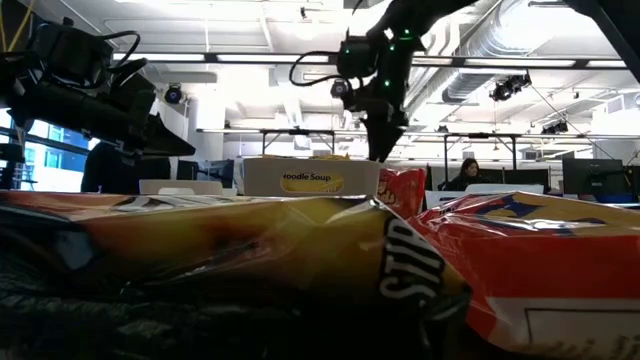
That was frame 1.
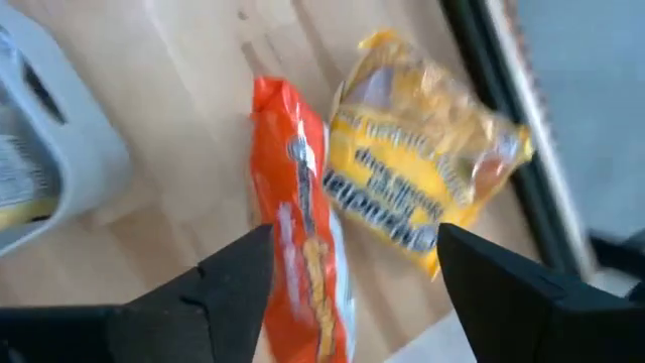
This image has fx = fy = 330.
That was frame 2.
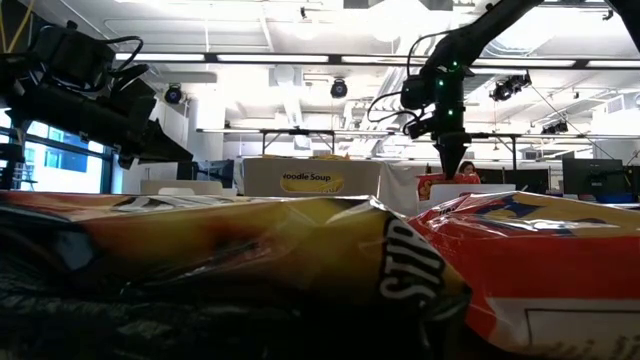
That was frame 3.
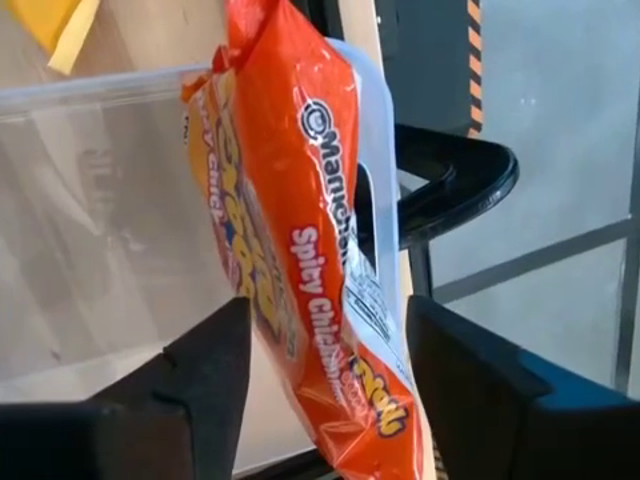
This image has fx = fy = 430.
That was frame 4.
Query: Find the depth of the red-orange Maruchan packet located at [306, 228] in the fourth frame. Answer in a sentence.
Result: The red-orange Maruchan packet located at [306, 228] in the fourth frame has a depth from the camera of 95 millimeters.
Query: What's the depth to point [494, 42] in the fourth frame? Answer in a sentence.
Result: The distance between the lens and point [494, 42] in the fourth frame is 1211 millimeters.
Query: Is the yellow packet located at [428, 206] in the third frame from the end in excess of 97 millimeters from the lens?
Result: yes
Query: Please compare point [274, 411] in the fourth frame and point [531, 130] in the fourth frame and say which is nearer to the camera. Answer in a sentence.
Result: Of point [274, 411] in the fourth frame and point [531, 130] in the fourth frame, the lower depth value goes to point [274, 411] in the fourth frame.
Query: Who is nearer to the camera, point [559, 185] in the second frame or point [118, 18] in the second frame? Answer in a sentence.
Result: Weighing point [559, 185] in the second frame against point [118, 18] in the second frame for camera distance, the nearer is point [118, 18] in the second frame.
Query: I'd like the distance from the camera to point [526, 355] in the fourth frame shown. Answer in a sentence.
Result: From the lens, point [526, 355] in the fourth frame shown is about 74 millimeters away.
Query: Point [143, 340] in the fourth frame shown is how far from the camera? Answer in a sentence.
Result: The distance between the camera and point [143, 340] in the fourth frame shown comes out to 212 millimeters.
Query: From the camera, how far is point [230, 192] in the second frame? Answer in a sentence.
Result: The camera sees point [230, 192] in the second frame at a depth of 225 millimeters.
